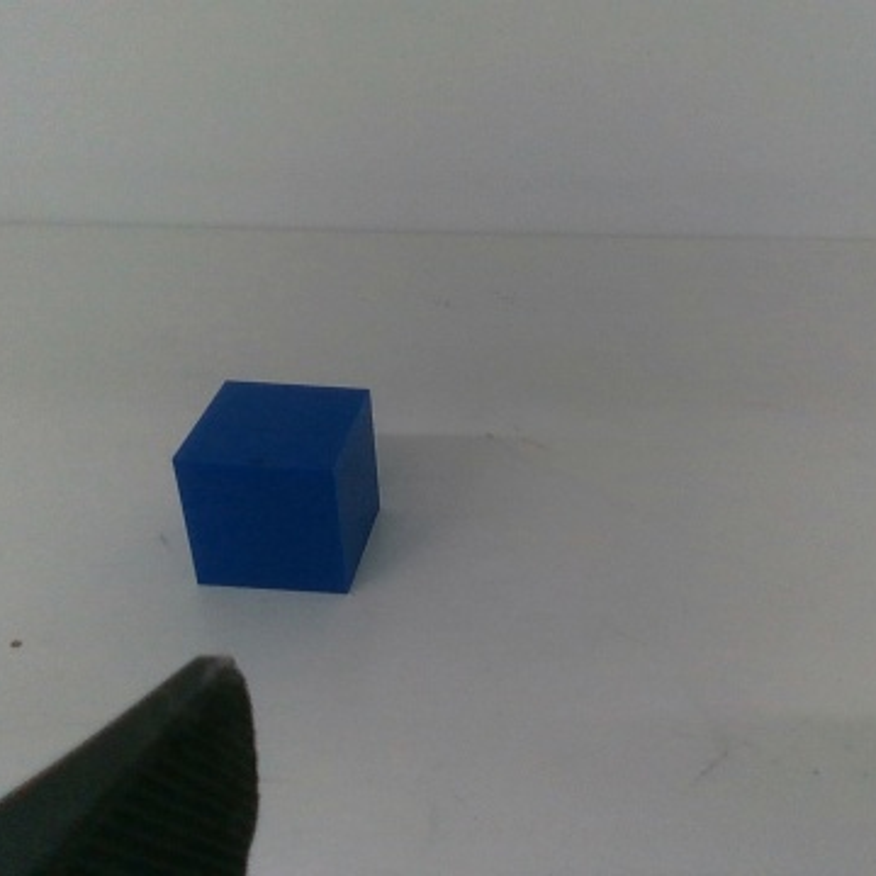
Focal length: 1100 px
How much reach is still needed along the approach axis to get level with the blue cube (inches)? No need to be exact.
Answer: 8 inches
hmm, the blue cube... left of my hand or right?
Answer: Left
